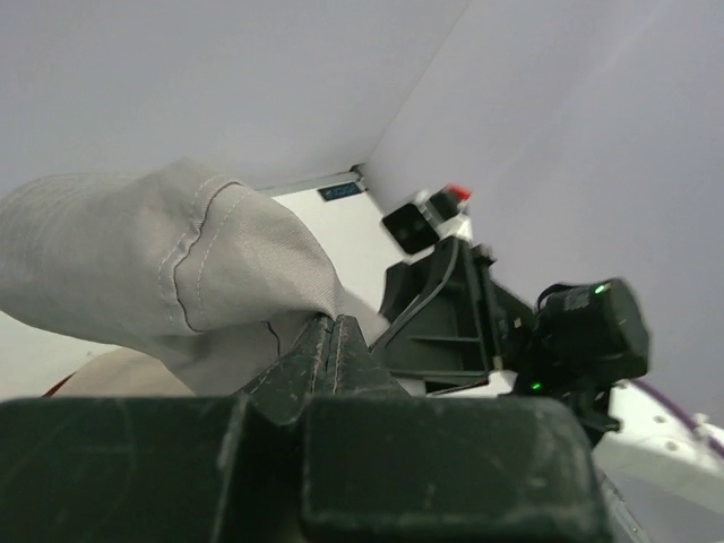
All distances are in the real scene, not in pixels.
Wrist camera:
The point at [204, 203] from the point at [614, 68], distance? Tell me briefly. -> They're about 67.6 cm apart.
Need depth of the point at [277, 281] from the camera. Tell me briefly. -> 16.0 cm, roughly.
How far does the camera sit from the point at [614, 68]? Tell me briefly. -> 62.3 cm or so.
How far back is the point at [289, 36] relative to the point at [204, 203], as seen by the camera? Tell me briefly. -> It's 43.2 cm deeper.
